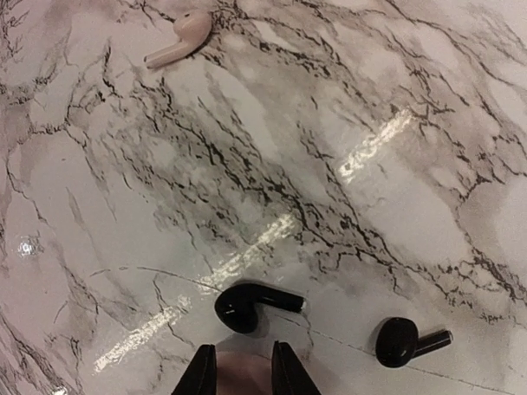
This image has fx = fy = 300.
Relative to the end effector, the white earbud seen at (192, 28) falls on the left.
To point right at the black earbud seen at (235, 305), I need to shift 0.3 centimeters to the left and 1.2 centimeters up.
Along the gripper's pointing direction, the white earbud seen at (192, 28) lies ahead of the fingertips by 5.7 centimeters.
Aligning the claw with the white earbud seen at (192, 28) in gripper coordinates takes 2.0 centimeters to the left and 10.5 centimeters up.
